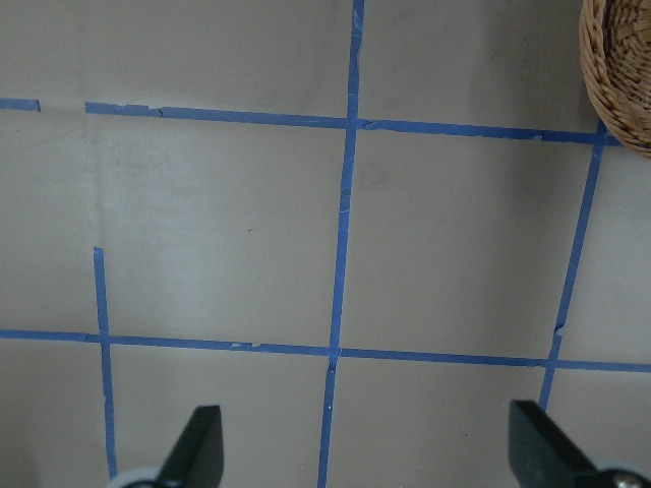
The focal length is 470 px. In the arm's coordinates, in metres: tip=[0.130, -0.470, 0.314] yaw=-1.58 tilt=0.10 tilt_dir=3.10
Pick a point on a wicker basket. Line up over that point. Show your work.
Wicker basket: pixel (615, 25)
Spot straight below the gripper: (340, 236)
Gap right in the picture ~ 0.239 m
Gap up in the picture ~ 0.186 m
Picture right, in the arm's axes = (cos(yaw), sin(yaw)) = (cos(-1.58), sin(-1.58)) = (-0.009, -1.000)
Picture up, in the arm's axes = (-sin(yaw), cos(yaw)) = (1.000, -0.009)
Move = gap right * picture right + gap up * picture up = 0.239 * (-0.009, -1.000) + 0.186 * (1.000, -0.009) = (0.184, -0.241) m
Target = tip + move = (0.130, -0.470) + (0.184, -0.241) = (0.314, -0.711) m
Length of the move = sqrt(0.184**2 + (-0.241)**2) = 0.303 m
Lined up to begin with (within 0.02 m)? 0.303 >= 0.02, so no
